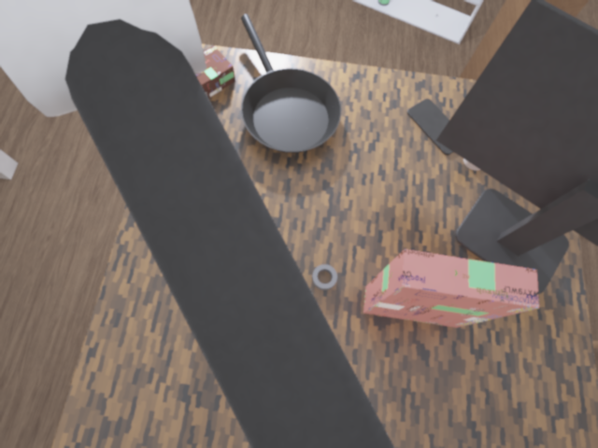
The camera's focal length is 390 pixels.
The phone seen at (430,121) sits 985 mm from the camera.
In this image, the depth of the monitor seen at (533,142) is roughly 652 mm.
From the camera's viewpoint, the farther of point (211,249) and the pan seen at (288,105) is the pan seen at (288,105).
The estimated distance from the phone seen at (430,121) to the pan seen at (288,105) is 359 mm.
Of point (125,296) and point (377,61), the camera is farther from point (377,61).
